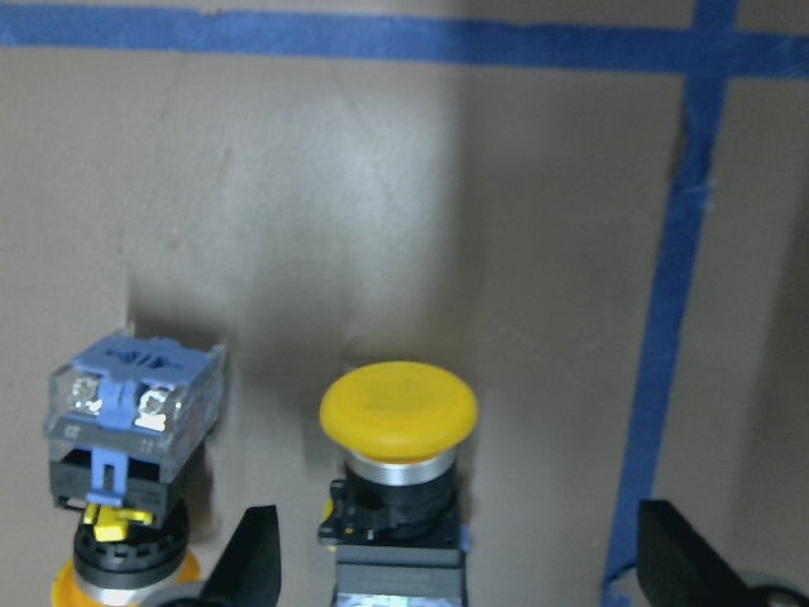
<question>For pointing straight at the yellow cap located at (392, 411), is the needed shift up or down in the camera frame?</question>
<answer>Up</answer>
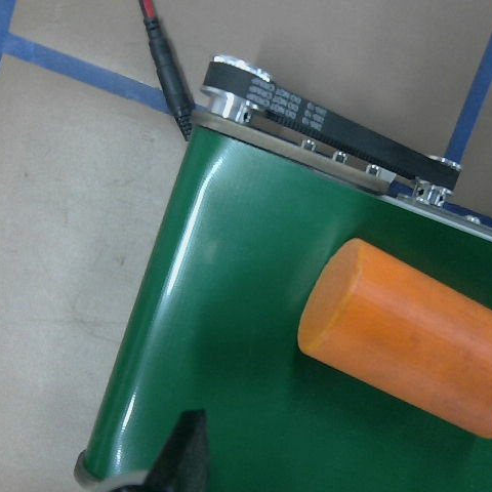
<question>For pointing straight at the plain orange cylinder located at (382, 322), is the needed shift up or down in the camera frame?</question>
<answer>Up</answer>
